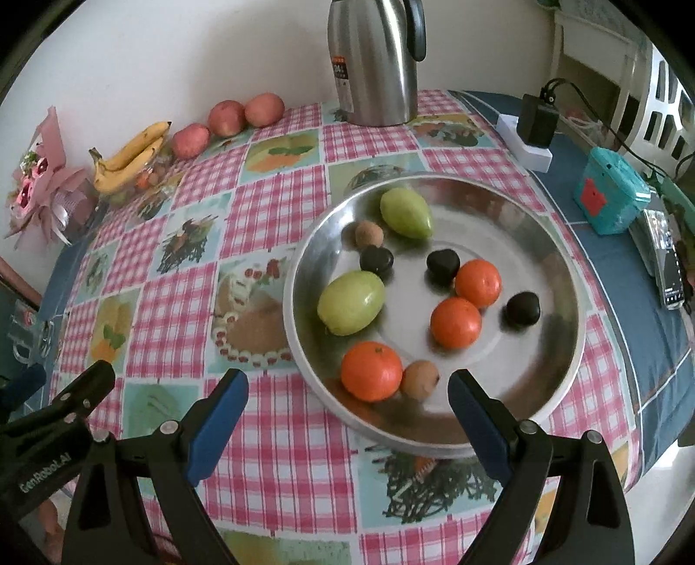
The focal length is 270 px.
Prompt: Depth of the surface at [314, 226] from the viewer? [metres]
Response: The camera is 0.207 metres from the surface at [314, 226].

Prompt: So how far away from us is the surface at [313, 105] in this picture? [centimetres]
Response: It's about 40.2 centimetres away.

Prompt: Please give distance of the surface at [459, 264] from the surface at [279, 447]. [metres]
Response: Straight line: 0.187 metres.

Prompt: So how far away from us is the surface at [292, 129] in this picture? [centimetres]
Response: Roughly 35.9 centimetres.

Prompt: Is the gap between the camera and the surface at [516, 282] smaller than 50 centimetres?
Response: Yes

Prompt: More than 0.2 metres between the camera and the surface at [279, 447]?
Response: No

